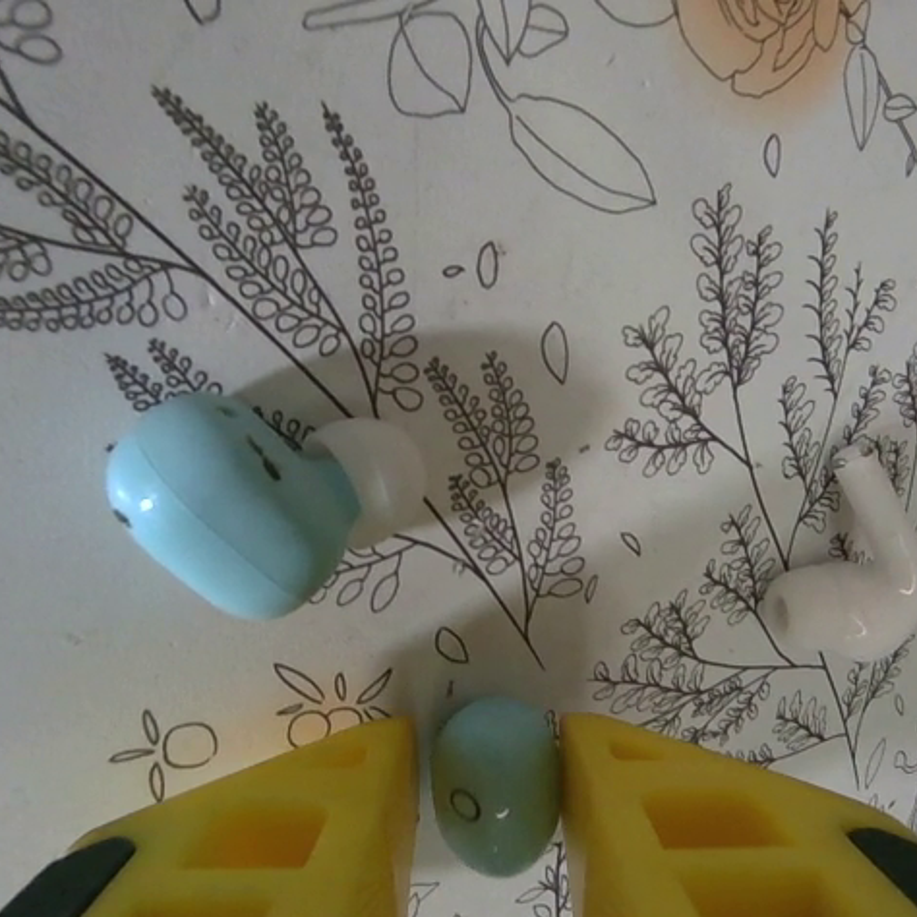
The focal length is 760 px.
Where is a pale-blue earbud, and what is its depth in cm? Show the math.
Pixel: (496, 784)
Opposite edges: (496, 697), (496, 877)
Apparent size = 877 - 697 = 180 px
Real size ≈ 2.1 cm
Distance = focal length × real size / apparent size = 760 × 2.1 / 180 = 8.9 cm
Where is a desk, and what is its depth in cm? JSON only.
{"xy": [29, 658], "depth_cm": 6.9}
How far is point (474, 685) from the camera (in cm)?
9.5
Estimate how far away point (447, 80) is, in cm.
7.1
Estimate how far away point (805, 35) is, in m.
0.09
